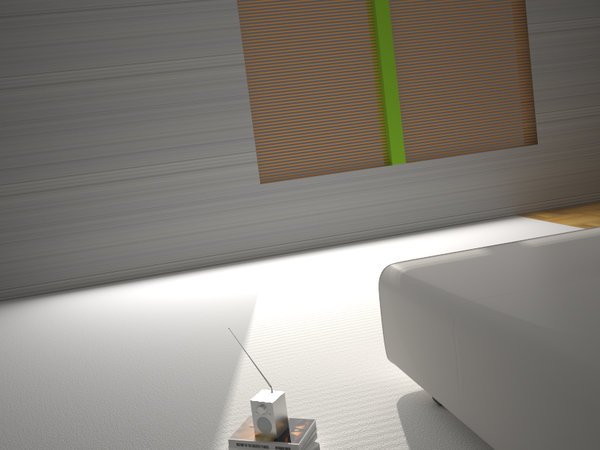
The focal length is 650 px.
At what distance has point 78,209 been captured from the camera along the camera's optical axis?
5398 millimetres

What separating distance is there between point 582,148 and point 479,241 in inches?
75.9

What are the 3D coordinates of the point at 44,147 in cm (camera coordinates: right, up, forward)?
(-212, 64, 527)

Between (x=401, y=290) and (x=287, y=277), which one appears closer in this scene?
(x=401, y=290)

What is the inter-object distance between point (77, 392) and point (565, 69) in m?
5.43

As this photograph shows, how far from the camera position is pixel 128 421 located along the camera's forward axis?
2765 millimetres

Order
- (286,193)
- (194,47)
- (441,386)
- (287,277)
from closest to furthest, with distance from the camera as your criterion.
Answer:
1. (441,386)
2. (287,277)
3. (194,47)
4. (286,193)

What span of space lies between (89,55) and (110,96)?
38 centimetres

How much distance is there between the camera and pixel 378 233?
6097mm

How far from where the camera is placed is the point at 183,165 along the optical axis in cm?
557

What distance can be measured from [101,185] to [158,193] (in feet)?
1.58

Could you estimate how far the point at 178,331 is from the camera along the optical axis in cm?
395

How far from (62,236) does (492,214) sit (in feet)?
13.1

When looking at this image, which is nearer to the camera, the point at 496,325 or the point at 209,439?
the point at 496,325

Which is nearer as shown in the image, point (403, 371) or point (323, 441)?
point (323, 441)

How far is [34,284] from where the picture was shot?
212 inches

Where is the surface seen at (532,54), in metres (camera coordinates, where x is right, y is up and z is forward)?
(2.25, 1.66, 6.27)

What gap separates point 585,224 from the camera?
5631 mm

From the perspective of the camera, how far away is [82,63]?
207 inches

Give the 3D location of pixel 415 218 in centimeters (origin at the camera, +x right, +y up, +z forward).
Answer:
(109, 6, 617)

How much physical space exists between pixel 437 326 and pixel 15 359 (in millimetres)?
2659

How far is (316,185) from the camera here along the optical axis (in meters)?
5.89

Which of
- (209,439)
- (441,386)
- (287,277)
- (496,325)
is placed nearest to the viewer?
(496,325)
